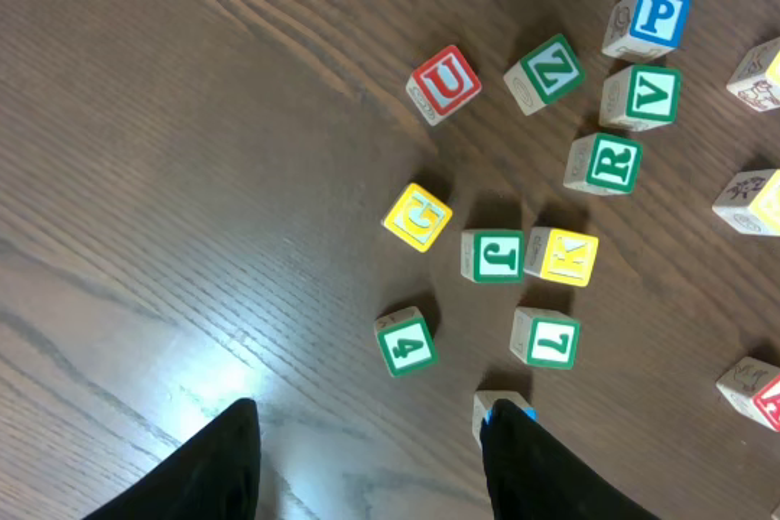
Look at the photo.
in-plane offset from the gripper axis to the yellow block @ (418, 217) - Right: 0.028 m, down: 0.023 m
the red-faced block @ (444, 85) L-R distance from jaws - Right: 0.042 m
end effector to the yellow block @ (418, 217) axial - 0.181 m
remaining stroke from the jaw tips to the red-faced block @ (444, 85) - 0.207 m
